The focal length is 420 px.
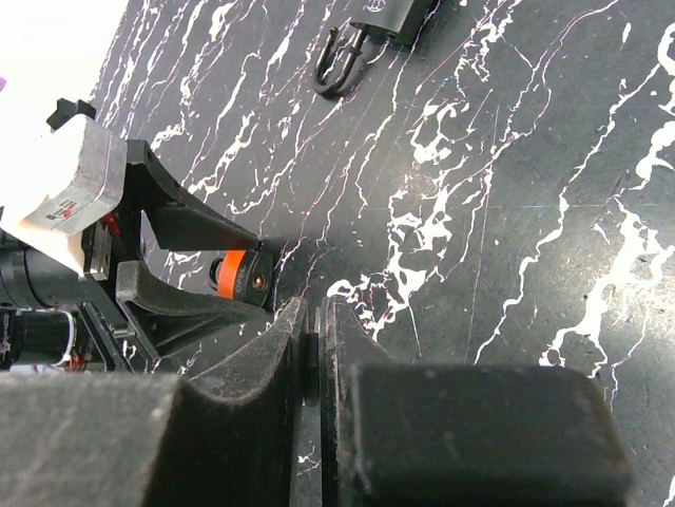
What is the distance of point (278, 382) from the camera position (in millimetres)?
73

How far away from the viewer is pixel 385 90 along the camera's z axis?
0.968 feet

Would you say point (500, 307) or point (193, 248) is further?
point (193, 248)

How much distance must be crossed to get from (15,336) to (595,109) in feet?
1.726

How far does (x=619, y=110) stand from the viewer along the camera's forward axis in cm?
20.7

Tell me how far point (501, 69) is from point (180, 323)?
0.255m

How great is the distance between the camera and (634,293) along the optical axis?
190 millimetres

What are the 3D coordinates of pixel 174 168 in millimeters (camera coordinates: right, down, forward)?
(-174, -95, 440)

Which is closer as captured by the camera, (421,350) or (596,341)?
(596,341)

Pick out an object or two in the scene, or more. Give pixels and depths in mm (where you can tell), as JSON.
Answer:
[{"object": "padlock", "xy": [237, 276], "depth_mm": 313}, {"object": "thin dark key", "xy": [314, 344]}]

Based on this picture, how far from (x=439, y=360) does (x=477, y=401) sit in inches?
8.54

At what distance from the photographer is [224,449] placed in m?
0.047

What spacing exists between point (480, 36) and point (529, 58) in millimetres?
38

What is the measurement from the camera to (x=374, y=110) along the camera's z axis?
297 mm

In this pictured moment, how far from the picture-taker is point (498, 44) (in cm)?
25.1

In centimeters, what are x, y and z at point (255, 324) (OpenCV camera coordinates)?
(-6.6, 5.3, 33.0)

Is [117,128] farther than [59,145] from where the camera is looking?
Yes

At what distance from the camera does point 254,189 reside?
14.11 inches
